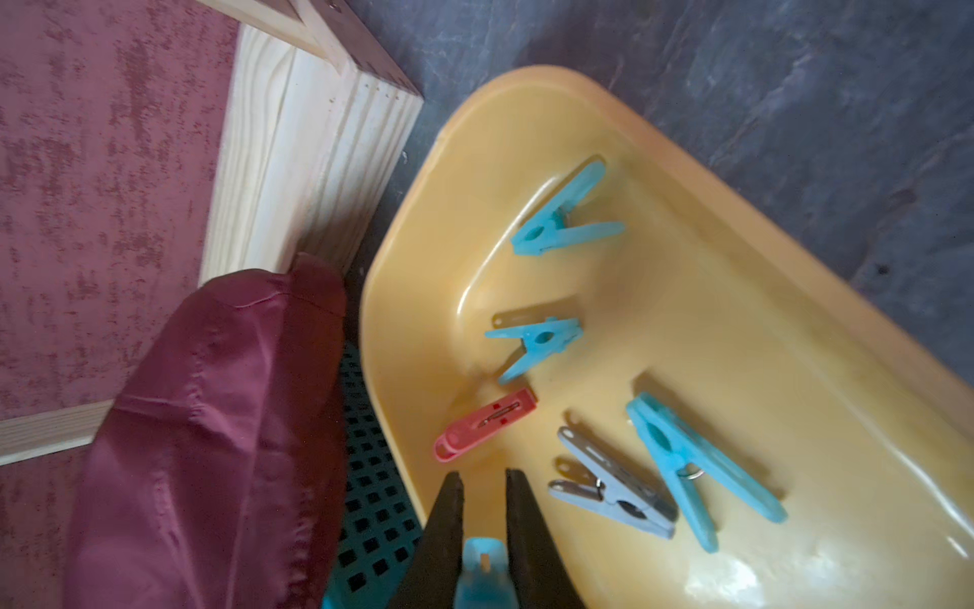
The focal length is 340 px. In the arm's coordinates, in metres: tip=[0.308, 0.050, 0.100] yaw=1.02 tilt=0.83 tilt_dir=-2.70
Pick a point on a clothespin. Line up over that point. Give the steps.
Clothespin: pixel (483, 571)
Going straight down, the gripper lands at: (611, 408)
Offset right in the image ≈ 0.017 m (measured parallel to the ground, though from here the point appears left of the landing spot)
Offset up in the image ≈ 0.000 m
Image right, in the arm's axes = (cos(yaw), sin(yaw)) = (cos(1.02), sin(1.02)) = (0.523, 0.852)
Image up, in the arm's axes = (-sin(yaw), cos(yaw)) = (-0.852, 0.523)
Move = offset right × image right + offset up × image up = 0.017 × (0.523, 0.852) + 0.000 × (-0.852, 0.523) = (0.009, 0.014) m
Goal = tip + move = (0.308, 0.050) + (0.009, 0.014) = (0.317, 0.064) m
Distance to move = √(0.009² + 0.014²) = 0.017 m
Lined up before the move (within 0.02 m)? 0.017 < 0.02, so yes
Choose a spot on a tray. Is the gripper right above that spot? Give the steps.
Tray: pixel (790, 343)
Going straight down, the gripper lands at: (611, 408)
Offset right in the image ≈ 0.061 m
Offset up in the image ≈ 0.036 m
Image right, in the arm's axes = (cos(yaw), sin(yaw)) = (cos(1.02), sin(1.02)) = (0.523, 0.852)
Image up, in the arm's axes = (-sin(yaw), cos(yaw)) = (-0.852, 0.523)
Move = offset right × image right + offset up × image up = 0.061 × (0.523, 0.852) + 0.036 × (-0.852, 0.523) = (0.001, 0.071) m
Goal = tip + move = (0.308, 0.050) + (0.001, 0.071) = (0.309, 0.121) m
Distance to move = √(0.001² + 0.071²) = 0.071 m
Lined up (within 0.02 m)? 0.071 ≥ 0.02, so no
